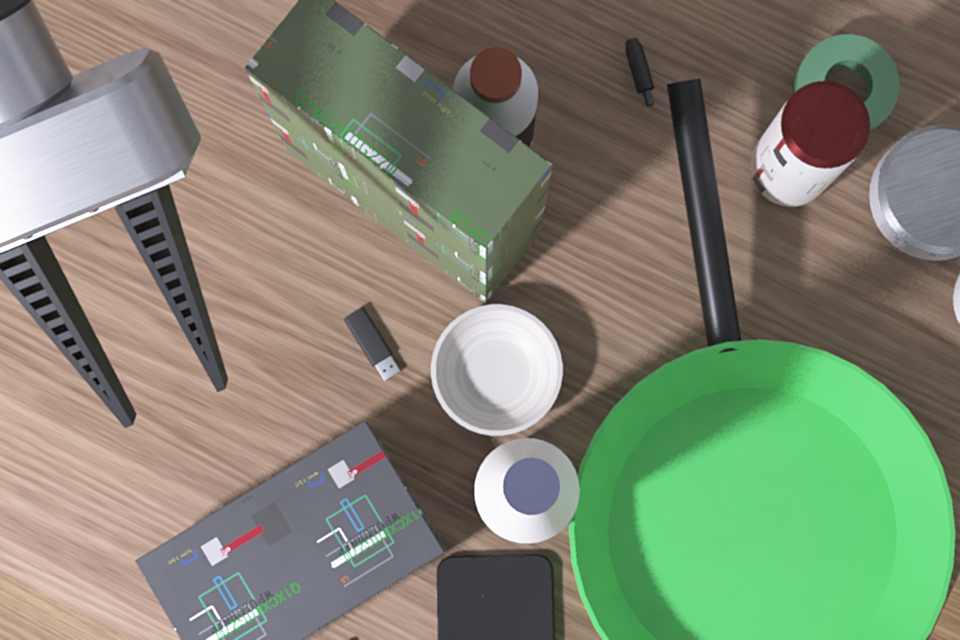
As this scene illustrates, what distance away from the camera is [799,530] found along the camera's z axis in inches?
46.23

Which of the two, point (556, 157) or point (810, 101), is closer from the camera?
point (810, 101)

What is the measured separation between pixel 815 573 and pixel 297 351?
364 mm

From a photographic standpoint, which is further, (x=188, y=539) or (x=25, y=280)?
(x=188, y=539)

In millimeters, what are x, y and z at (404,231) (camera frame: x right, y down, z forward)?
(-48, -56, 1150)

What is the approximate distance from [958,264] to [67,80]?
0.626 m

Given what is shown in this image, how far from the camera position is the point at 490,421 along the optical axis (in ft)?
3.856

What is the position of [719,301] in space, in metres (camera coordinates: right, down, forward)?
(0.151, -0.012, 1.146)

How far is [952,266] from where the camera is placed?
1.198 meters

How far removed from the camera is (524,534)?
1028mm

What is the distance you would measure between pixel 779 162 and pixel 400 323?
26.8cm

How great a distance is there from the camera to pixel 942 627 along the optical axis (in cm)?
185.8

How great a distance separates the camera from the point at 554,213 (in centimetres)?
120.3

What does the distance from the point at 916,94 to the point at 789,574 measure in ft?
1.079

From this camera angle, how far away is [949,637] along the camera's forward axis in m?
1.857

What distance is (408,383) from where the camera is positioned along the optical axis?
1.190 meters
